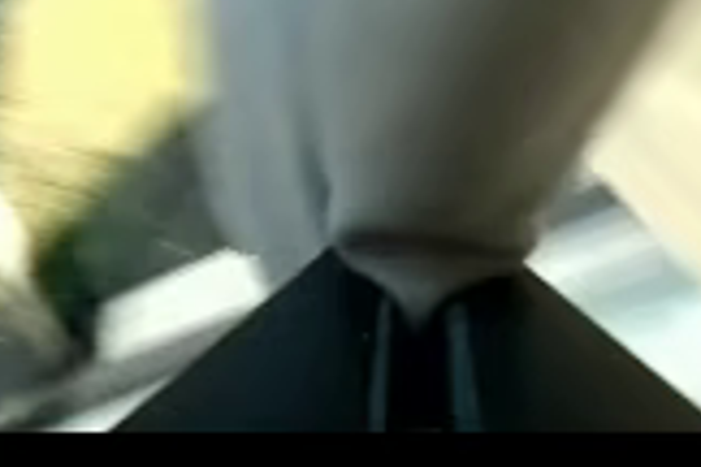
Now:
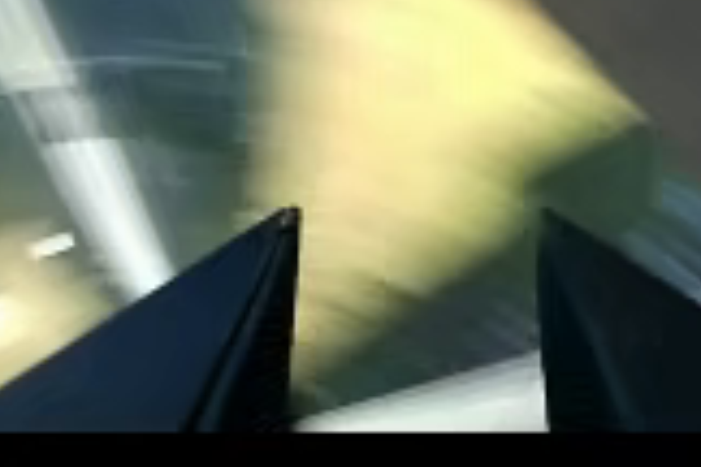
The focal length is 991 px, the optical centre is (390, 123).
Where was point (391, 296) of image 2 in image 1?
[131, 173]
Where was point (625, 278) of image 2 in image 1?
on the gripper
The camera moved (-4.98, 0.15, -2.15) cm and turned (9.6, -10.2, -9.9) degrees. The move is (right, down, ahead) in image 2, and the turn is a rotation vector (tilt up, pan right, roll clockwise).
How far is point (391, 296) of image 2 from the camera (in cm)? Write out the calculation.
In image 1: (131, 173)
Lens distortion: small
Corrected for the turn = (131, 173) rotated by (-9.6, 10.2, 9.9) degrees = (290, 308)
Shift in x = 290 - 391 = -101 px
Pixels from centre = 290 - 390 = -100 px
Depth = (focal length * move right - pixels from centre * move ahead) / shift = (991 * (-4.98) - (-100) * (-2.15)) / (-101) = (-4935.18 - 215) / (-101) = -5150.18 / (-101) = 51.0 cm
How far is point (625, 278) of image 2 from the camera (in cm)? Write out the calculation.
In image 1: it moves with the camera, so can't triangulate
Estimated depth ≈ 13.5 cm
